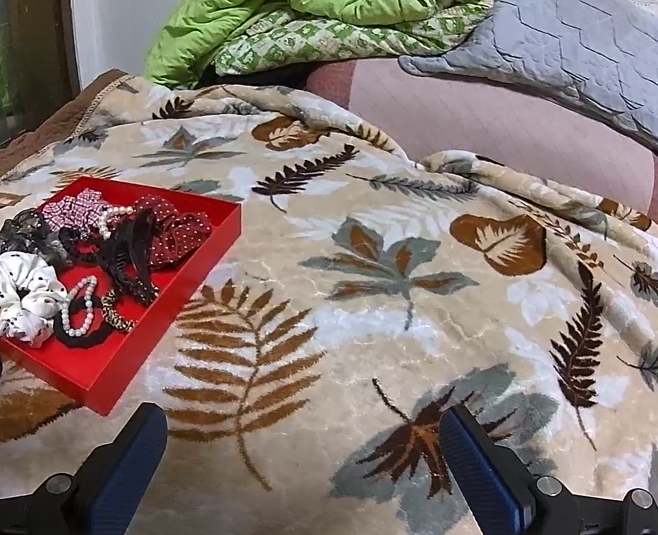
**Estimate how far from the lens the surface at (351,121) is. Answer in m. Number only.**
0.596

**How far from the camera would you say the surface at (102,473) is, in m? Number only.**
0.059

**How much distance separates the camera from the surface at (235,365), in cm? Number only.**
24.9

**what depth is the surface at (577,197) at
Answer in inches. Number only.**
21.4

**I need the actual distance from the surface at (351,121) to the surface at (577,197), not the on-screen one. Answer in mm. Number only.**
422

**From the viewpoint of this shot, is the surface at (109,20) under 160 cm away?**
yes

